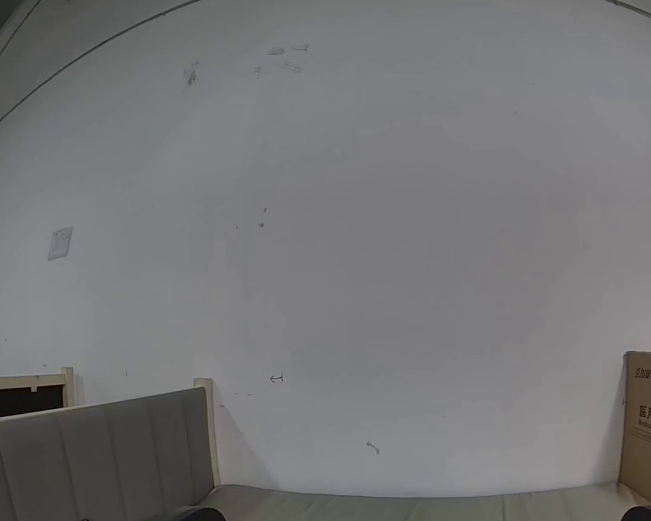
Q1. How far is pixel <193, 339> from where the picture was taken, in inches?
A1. The depth is 49.5 inches.

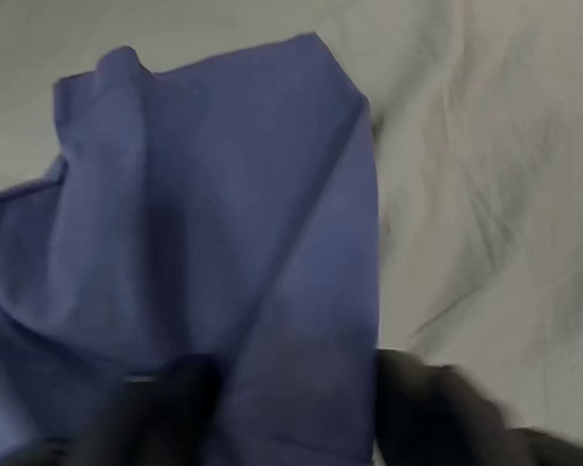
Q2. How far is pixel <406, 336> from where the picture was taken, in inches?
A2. The depth is 4.4 inches.

